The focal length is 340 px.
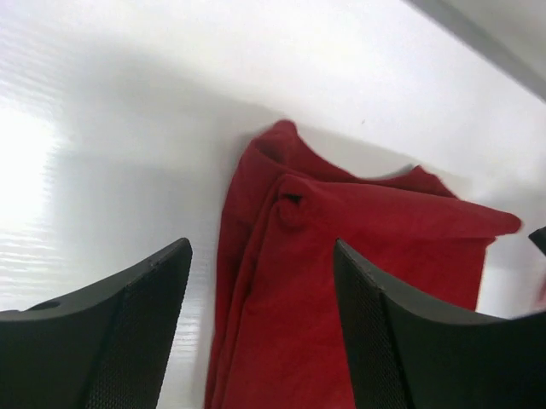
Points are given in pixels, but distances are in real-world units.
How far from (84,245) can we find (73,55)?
10.1 cm

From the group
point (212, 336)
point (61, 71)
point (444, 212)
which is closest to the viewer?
point (61, 71)

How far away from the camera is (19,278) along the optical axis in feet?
0.576

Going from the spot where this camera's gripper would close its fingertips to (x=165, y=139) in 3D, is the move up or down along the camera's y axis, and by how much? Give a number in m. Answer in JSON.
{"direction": "up", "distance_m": 0.057}

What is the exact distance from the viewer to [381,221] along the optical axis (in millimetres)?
249

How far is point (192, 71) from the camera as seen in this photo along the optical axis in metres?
0.199

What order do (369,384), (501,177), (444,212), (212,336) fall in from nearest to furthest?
(369,384), (212,336), (444,212), (501,177)

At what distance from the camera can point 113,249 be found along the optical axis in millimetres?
195

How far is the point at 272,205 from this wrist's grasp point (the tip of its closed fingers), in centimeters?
6.8

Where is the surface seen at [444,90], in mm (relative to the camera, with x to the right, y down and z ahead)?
(157, -108, 305)

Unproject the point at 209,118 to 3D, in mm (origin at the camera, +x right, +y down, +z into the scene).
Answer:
(-40, -55, 208)

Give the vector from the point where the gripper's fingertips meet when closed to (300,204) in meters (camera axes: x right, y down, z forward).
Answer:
(0.024, -0.019, 0.069)

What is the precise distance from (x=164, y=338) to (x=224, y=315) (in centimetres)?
11.6

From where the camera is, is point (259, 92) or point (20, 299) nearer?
point (20, 299)

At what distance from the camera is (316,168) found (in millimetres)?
247

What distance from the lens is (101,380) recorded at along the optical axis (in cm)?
7.5

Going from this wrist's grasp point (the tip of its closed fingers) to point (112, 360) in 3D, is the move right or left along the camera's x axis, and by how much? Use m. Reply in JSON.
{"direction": "left", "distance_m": 0.033}

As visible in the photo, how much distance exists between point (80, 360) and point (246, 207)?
156 mm

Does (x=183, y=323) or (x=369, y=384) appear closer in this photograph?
(x=369, y=384)

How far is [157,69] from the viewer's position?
19.0cm

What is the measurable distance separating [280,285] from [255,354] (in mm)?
53

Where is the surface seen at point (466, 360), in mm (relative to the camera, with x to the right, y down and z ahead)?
(30, 24, 51)

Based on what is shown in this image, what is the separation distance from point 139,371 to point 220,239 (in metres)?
0.130

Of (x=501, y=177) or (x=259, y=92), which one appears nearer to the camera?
(x=259, y=92)

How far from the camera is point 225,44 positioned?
8.08 inches

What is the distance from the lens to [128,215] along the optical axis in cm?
19.6

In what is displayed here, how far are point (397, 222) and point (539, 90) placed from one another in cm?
28.6
